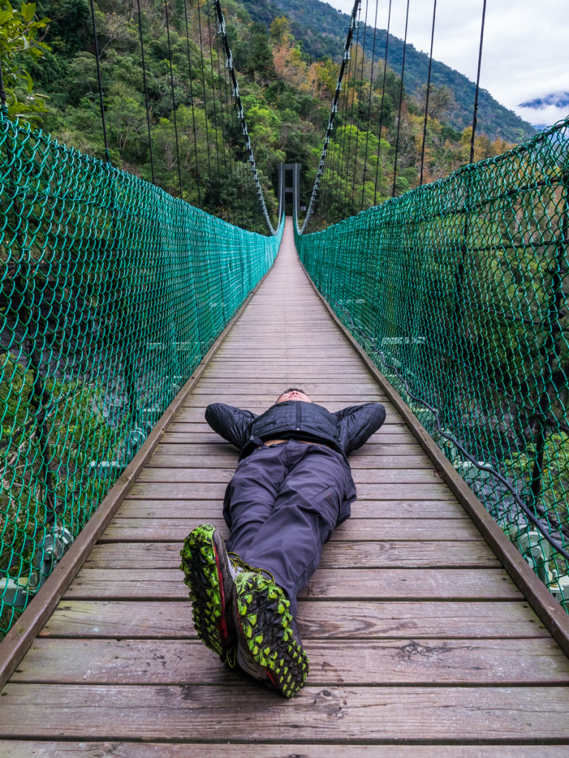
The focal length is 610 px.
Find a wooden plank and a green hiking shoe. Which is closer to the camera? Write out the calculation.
Wooden plank: pixel (309, 620), depth ~ 160.4 cm
Green hiking shoe: pixel (210, 589), depth ~ 133.1 cm
Comparison: 133.1 < 160.4
Answer: green hiking shoe
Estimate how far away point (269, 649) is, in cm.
134.1
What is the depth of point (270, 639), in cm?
134.3
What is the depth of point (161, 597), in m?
1.664
